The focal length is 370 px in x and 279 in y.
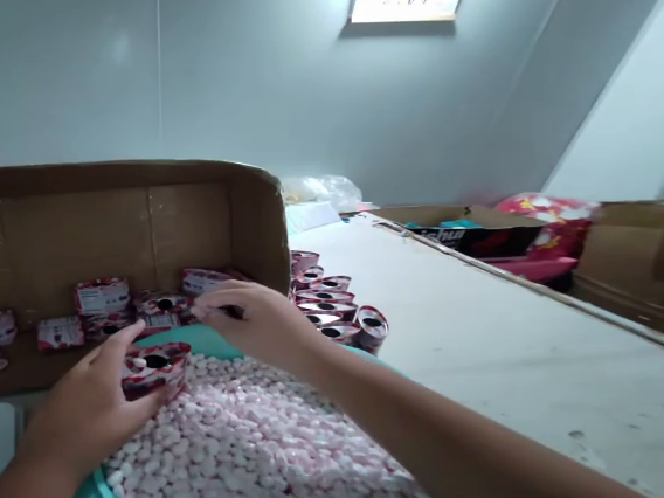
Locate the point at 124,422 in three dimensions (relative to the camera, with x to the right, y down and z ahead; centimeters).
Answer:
(-14.3, 17.6, 23.9)

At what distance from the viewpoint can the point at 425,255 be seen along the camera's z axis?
1025mm

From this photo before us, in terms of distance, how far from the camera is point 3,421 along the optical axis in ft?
0.891

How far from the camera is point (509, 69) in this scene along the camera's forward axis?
1552 mm

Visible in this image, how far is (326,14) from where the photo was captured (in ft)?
3.704

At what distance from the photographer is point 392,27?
1260mm

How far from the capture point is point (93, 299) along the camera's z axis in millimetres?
489

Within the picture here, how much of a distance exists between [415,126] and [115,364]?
1.476 metres

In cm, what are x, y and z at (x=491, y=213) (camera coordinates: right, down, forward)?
(53.5, -17.5, 183.7)

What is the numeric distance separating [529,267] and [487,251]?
16.9 cm

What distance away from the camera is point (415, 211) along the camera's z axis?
1743 millimetres

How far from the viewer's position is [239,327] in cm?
32.0

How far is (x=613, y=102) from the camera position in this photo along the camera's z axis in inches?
70.42

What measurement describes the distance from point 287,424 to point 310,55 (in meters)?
1.256

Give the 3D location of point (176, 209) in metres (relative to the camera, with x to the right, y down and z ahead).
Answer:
(-0.234, -0.088, 0.564)

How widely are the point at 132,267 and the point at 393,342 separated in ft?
1.401
